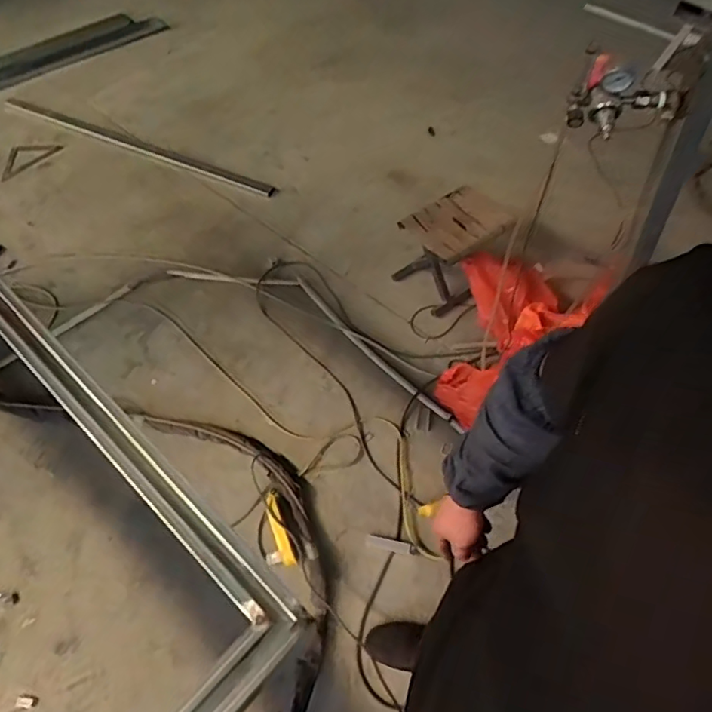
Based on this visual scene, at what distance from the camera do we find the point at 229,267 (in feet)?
6.606

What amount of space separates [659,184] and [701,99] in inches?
6.59

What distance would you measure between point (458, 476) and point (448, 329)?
3.881 ft

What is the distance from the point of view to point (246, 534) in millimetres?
1490

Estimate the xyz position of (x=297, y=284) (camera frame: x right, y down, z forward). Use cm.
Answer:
(-20.0, -24.4, 189.2)

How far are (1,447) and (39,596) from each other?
46.1 centimetres

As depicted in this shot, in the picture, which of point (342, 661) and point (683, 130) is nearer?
point (683, 130)

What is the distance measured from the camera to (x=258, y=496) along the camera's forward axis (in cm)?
151.2

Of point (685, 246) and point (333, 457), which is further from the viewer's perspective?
point (685, 246)

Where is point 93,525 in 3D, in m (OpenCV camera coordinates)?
(-0.712, 0.459, 1.499)

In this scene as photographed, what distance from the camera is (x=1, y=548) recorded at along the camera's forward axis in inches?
58.13

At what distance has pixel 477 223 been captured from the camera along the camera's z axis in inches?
67.89

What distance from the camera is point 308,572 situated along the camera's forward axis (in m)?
1.421

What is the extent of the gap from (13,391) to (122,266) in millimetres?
524

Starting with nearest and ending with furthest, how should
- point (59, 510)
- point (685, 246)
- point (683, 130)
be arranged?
point (683, 130) → point (59, 510) → point (685, 246)

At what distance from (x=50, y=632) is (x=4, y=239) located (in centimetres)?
141.6

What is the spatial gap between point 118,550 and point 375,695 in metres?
0.754

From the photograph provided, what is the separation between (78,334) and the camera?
1769mm

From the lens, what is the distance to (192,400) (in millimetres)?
1709

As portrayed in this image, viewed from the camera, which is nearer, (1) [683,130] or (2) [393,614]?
(1) [683,130]

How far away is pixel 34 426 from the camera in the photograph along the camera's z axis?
1.651 meters

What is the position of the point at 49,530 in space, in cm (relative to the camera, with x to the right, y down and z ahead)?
(-82.6, 47.0, 148.9)

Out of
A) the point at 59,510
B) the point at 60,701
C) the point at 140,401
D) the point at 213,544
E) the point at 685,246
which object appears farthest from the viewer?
the point at 685,246
